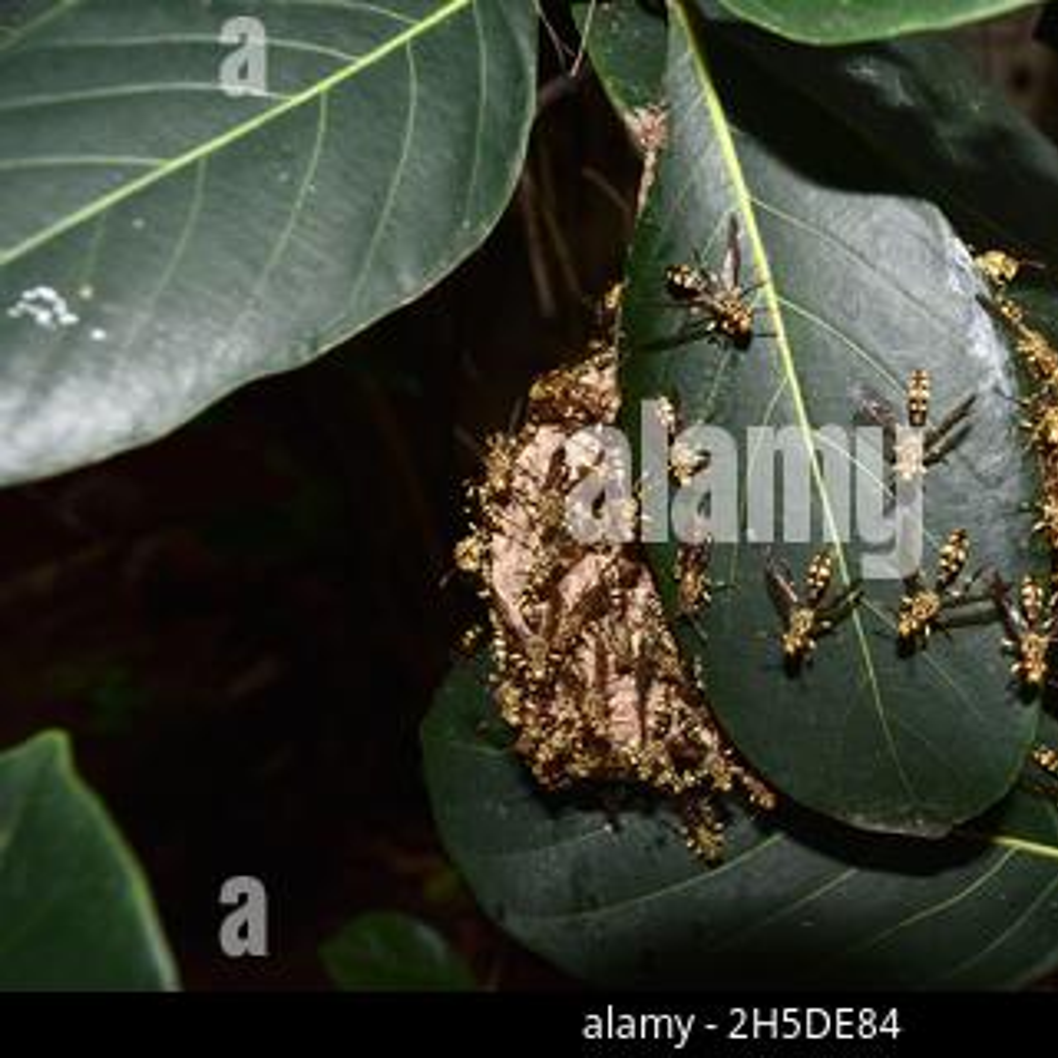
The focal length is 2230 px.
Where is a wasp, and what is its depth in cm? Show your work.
Location: (715, 295)
Edges: (702, 266), (738, 348)
Span in pixels = sqrt((738 - 702)^2 + (348 - 266)^2) = 90 px
True span ≈ 1.2 cm
Depth = focal length * true span / span in pixels = 2230 * 1.2 / 90 = 29.7 cm
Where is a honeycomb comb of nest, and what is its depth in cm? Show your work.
Location: (590, 619)
Edges: (530, 395), (709, 857)
Span in pixels = sqrt((709 - 530)^2 + (857 - 395)^2) = 495 px
True span ≈ 7.3 cm
Depth = focal length * true span / span in pixels = 2230 * 7.3 / 495 = 32.9 cm
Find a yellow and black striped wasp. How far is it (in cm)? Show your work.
Location: (940, 596)
Edges: (900, 652), (970, 547)
Span in pixels = sqrt((970 - 900)^2 + (652 - 547)^2) = 126 px
True span ≈ 1.7 cm
Depth = focal length * true span / span in pixels = 2230 * 1.7 / 126 = 30.1 cm
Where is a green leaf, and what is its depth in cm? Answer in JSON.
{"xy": [775, 877], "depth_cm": 33.0}
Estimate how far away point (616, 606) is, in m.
0.33
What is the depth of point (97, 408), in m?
0.26
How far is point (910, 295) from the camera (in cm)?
29.3
